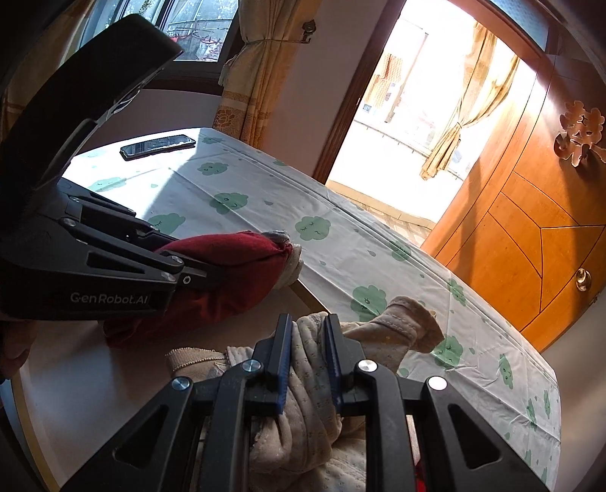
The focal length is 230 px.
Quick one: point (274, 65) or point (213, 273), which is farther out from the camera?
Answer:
point (274, 65)
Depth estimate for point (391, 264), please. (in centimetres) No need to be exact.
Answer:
32cm
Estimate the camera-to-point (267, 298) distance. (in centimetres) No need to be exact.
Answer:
20cm
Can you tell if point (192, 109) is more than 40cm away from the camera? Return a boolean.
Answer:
true
